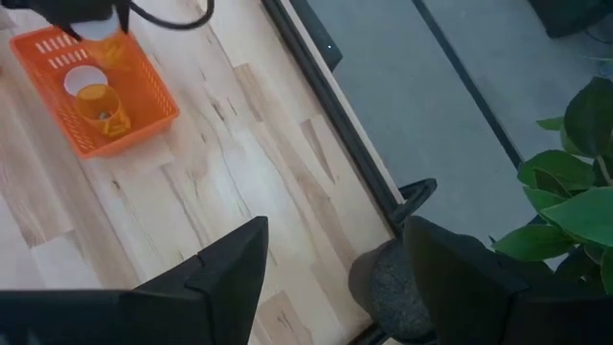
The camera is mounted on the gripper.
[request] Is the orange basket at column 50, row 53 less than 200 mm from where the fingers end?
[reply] no
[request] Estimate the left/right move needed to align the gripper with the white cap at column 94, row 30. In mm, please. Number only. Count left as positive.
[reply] 223
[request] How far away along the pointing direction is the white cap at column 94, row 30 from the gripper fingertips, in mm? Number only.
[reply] 239
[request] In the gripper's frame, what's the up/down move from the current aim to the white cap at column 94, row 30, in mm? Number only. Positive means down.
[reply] -83
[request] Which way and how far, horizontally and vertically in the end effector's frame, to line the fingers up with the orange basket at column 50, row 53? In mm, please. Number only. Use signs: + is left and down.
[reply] [310, -62]
